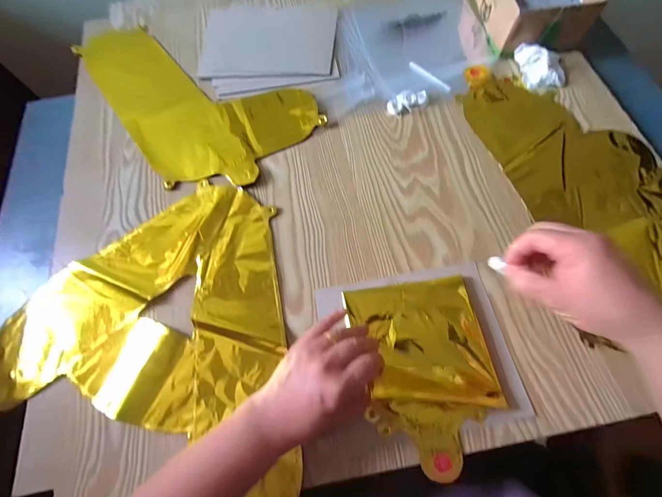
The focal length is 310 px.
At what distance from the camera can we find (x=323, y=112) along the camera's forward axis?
46.7cm

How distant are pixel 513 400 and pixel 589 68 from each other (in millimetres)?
505

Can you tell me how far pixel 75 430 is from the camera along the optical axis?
320 mm

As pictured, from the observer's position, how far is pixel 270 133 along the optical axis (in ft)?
1.507

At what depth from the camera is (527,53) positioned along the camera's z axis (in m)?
0.470

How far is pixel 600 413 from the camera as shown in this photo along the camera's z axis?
30.3 cm

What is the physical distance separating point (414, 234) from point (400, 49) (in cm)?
33.7

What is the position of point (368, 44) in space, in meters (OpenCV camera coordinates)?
(0.064, -0.341, 0.521)

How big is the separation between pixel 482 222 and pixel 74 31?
2.741ft

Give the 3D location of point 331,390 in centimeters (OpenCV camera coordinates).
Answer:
(0.1, 11.6, 25.4)

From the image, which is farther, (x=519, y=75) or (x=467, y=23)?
(x=467, y=23)

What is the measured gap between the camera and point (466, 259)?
1.216ft

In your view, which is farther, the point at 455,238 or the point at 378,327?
the point at 455,238

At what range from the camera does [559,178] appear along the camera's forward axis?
40.1 centimetres

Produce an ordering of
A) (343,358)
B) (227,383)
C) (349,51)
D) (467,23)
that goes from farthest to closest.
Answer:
(467,23) > (349,51) > (227,383) > (343,358)

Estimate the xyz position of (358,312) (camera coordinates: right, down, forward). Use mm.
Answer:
(31, 72, 347)

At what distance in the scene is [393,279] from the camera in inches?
14.44

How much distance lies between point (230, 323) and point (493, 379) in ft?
0.925

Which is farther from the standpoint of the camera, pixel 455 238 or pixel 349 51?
pixel 349 51

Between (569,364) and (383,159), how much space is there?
31.9 centimetres

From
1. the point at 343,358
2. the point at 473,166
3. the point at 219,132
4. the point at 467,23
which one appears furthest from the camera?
the point at 467,23

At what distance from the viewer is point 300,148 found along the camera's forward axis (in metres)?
0.449

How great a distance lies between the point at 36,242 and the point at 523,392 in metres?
0.639
